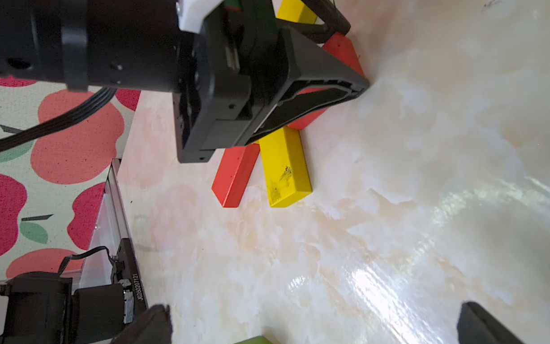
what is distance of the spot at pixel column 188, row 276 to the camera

33.2 cm

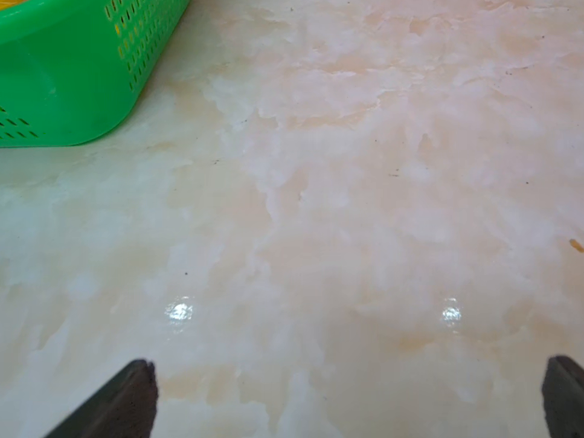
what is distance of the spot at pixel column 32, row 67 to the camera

21.5 cm

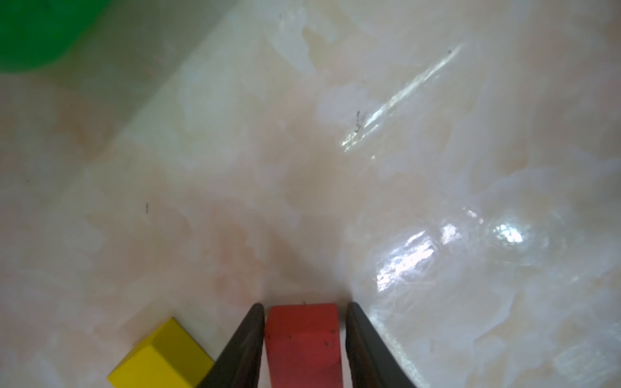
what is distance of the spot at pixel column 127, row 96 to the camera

8.4 cm

